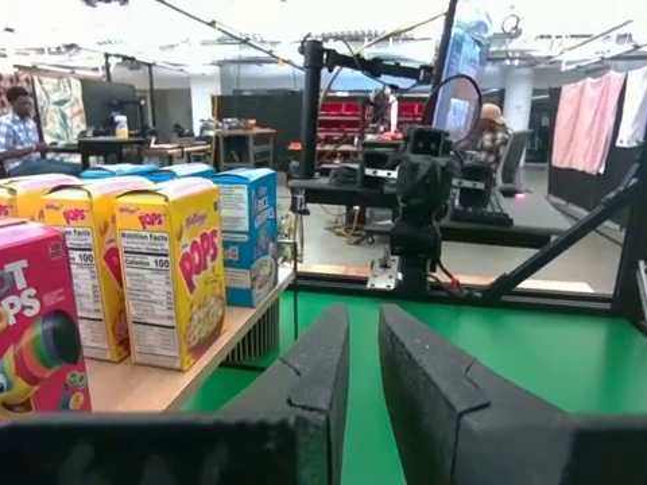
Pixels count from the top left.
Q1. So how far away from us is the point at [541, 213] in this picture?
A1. The depth is 1.30 metres.

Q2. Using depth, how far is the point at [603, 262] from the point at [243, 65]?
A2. Roughly 4.19 metres.

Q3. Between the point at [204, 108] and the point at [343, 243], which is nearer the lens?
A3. The closer one is the point at [343, 243].

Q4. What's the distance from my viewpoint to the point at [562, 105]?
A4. 5.21 metres from the camera.

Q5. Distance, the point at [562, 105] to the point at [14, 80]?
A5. Just about 6.52 metres.

